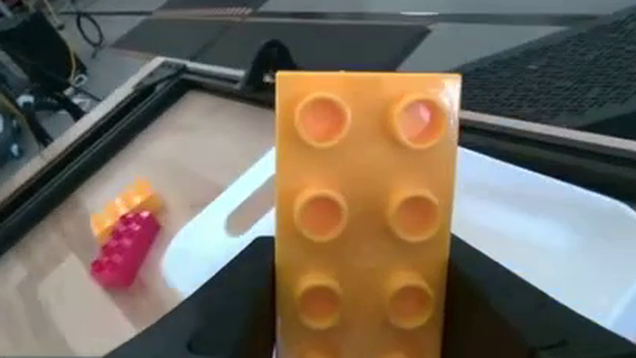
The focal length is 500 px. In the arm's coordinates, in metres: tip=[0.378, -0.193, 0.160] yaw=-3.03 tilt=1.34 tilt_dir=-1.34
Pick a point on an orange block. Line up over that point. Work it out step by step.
Orange block: at (367, 232)
Spot straight below the gripper: (344, 257)
Error right in the image ≈ 0.011 m
Error up in the image ≈ -0.012 m, after correcting for the viewing angle (in raw pixels, the point is above the landing spot)
Image right, in the arm's axes = (cos(yaw), sin(yaw)) = (cos(-3.03), sin(-3.03)) = (-0.994, -0.111)
Image up, in the arm's axes = (-sin(yaw), cos(yaw)) = (0.111, -0.994)
Move = error right × image right + error up × image up = 0.011 × (-0.994, -0.111) + (-0.012) × (0.111, -0.994) = (-0.012, 0.011) m
Target = tip + move = (0.378, -0.193) + (-0.012, 0.011) = (0.366, -0.182) m
Length of the move = √((-0.012)² + 0.011²) = 0.016 m
Lined up to begin with (within 0.02 m)? 0.016 < 0.02, so yes
